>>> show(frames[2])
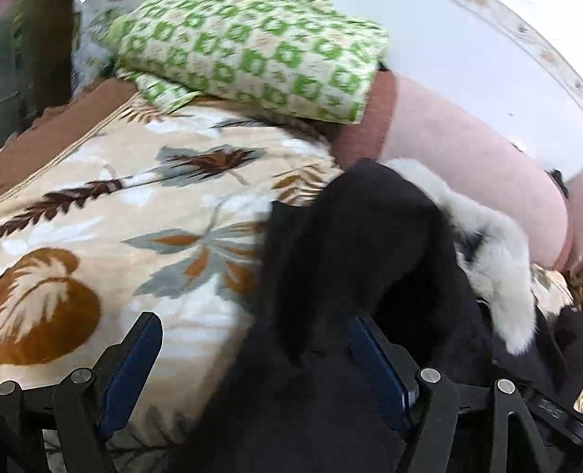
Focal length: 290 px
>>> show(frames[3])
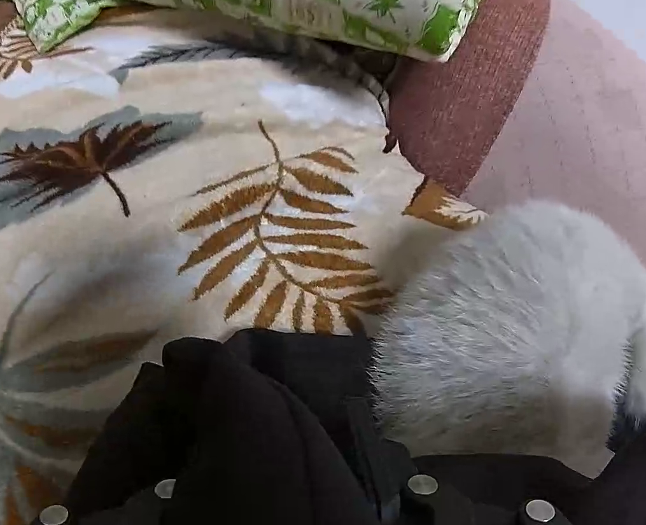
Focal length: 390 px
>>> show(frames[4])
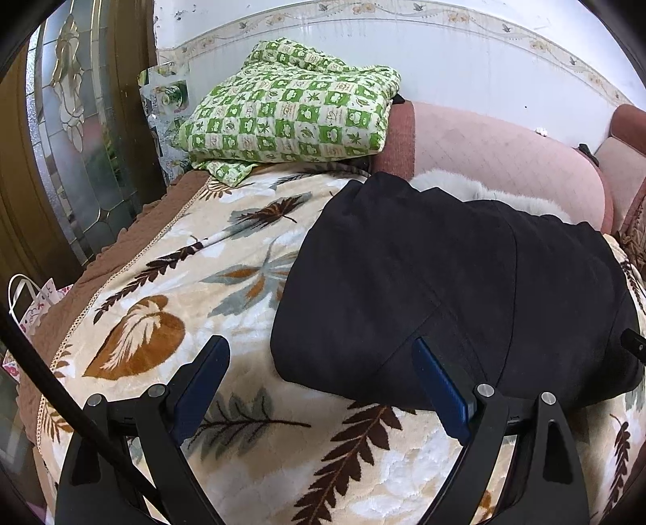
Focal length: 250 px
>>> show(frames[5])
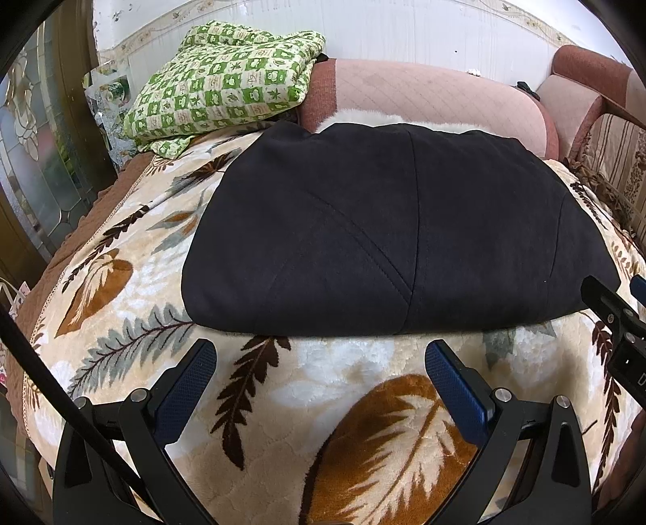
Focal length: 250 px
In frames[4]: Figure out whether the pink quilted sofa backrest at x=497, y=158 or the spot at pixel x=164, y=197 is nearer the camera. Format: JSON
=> {"value": "pink quilted sofa backrest at x=497, y=158"}
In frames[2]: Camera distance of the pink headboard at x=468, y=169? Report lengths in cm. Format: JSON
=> {"value_cm": 51.0}
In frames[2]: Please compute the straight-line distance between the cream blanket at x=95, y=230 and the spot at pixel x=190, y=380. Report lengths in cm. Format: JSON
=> {"value_cm": 18.2}
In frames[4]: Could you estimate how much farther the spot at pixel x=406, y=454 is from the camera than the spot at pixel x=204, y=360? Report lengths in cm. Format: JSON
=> {"value_cm": 6.2}
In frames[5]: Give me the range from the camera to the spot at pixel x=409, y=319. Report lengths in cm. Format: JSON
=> {"value_cm": 15.5}
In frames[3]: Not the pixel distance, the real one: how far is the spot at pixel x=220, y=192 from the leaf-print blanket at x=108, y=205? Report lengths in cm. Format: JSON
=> {"value_cm": 6.5}
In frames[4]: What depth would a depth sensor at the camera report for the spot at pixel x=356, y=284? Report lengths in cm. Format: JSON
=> {"value_cm": 18.6}
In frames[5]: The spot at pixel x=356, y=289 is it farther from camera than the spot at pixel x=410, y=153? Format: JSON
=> {"value": false}
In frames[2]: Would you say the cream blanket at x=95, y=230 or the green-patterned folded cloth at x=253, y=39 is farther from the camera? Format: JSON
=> {"value": "green-patterned folded cloth"}
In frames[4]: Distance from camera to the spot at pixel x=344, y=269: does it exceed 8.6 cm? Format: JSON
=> {"value": true}
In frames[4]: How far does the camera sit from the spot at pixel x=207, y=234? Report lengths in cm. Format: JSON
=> {"value_cm": 40.3}
